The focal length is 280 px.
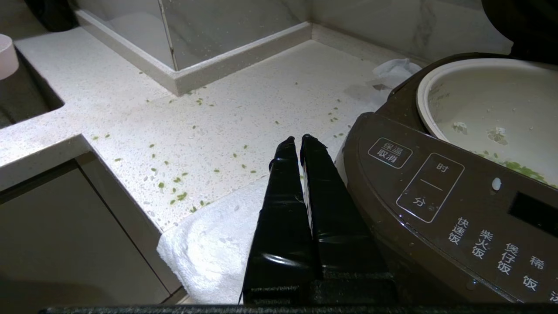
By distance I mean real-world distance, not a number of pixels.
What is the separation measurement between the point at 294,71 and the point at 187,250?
0.46m

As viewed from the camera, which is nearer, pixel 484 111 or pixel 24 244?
pixel 484 111

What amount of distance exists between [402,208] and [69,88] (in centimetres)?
66.1

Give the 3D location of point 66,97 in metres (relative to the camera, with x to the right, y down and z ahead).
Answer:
(-0.409, -0.122, 0.540)

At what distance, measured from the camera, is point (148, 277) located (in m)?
0.84

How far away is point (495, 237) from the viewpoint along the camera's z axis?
0.13m

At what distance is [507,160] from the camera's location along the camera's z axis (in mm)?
345

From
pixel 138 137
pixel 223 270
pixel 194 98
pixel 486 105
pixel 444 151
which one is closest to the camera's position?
pixel 444 151

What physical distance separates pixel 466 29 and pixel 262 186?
49.2 cm

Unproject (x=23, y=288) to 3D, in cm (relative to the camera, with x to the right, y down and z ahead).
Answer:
(-50.5, 25.3, 55.9)

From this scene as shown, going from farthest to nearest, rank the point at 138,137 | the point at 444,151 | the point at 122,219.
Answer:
the point at 122,219, the point at 138,137, the point at 444,151

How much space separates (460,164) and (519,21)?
0.876ft

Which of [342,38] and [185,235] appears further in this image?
[342,38]

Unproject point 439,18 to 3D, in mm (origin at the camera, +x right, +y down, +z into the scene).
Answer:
(315, -279, 547)

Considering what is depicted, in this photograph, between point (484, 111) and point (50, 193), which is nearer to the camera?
point (484, 111)

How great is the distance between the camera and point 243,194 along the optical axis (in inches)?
14.93

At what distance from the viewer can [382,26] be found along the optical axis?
632 millimetres

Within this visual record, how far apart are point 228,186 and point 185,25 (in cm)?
31.1

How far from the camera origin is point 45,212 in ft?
1.66

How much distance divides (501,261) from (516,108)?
0.993ft

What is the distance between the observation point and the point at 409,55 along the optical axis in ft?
2.03

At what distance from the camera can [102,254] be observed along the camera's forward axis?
0.66 meters

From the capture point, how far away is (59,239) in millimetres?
559
